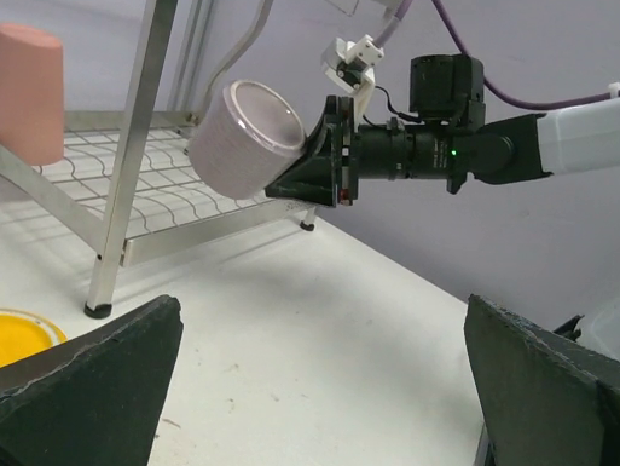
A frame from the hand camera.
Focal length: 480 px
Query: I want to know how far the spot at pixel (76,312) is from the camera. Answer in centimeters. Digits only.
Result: 43.5
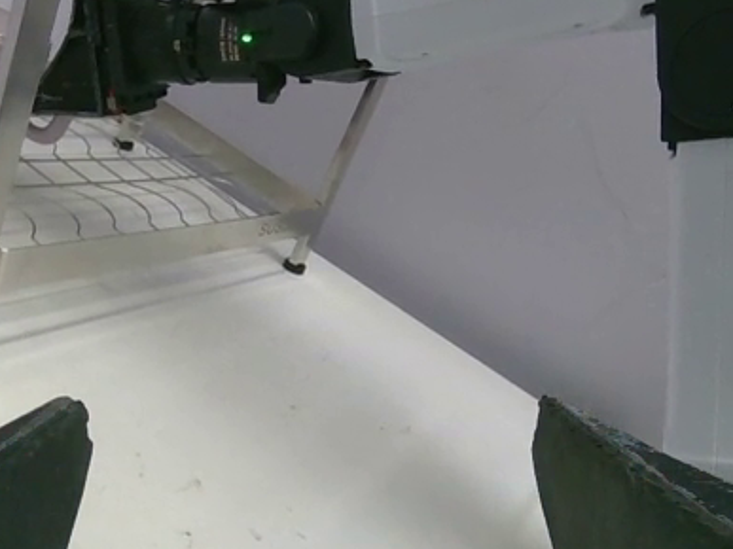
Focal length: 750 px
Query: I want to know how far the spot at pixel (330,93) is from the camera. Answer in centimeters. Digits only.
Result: 83.5
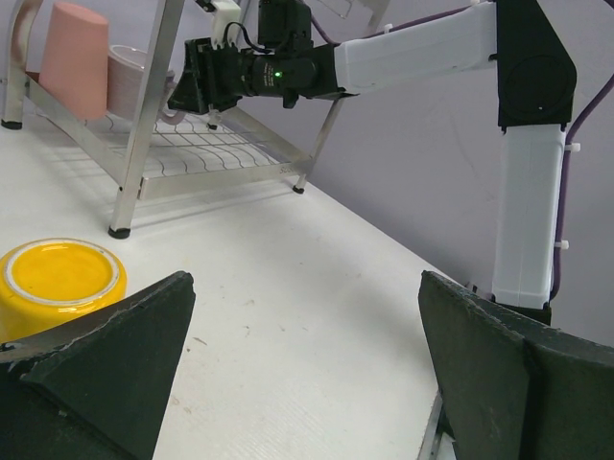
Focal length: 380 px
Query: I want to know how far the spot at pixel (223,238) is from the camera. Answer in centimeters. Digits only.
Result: 52.4
